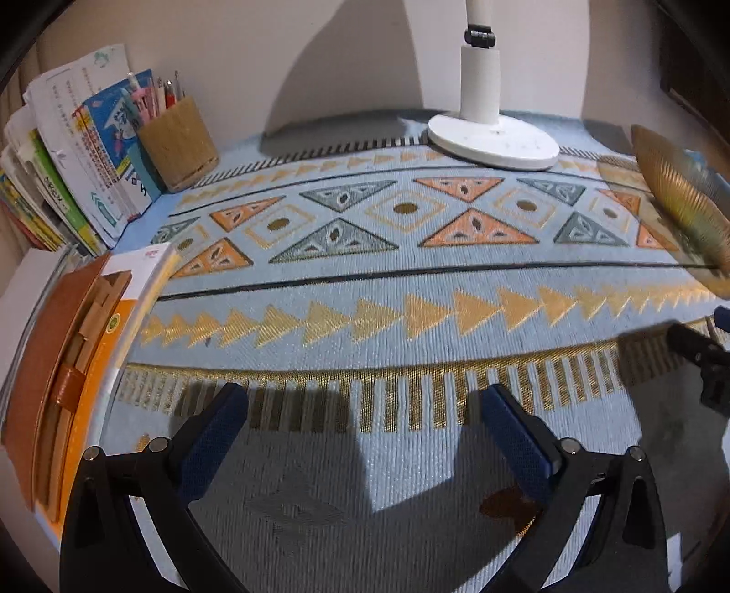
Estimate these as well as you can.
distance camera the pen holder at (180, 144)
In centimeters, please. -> 26 centimetres
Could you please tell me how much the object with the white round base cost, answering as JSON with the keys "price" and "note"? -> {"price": null, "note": "The price can't be told from the photo."}
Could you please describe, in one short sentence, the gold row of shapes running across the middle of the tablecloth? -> It is a row of gold triangles that point to the right.
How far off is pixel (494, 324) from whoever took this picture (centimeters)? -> 13 centimetres
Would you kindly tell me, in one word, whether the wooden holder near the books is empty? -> No
